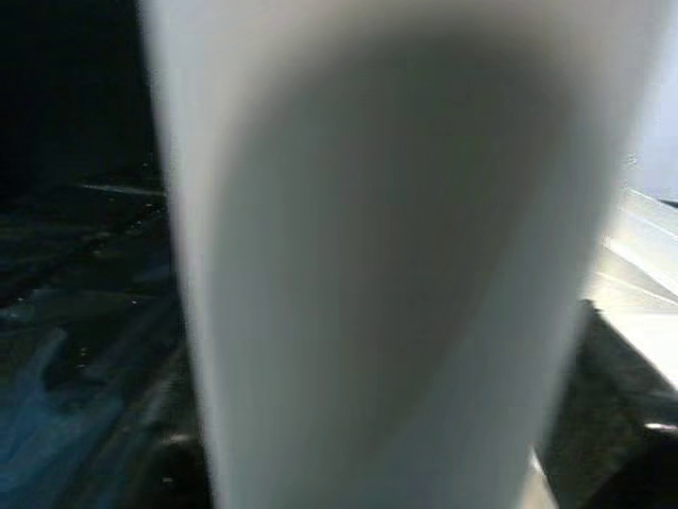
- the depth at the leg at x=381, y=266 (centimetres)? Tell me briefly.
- Looks like 5.5 cm.
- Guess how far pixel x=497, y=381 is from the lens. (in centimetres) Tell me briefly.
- Maybe 6.4 cm.
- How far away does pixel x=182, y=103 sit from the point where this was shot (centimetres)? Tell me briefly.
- Looks like 8.0 cm.
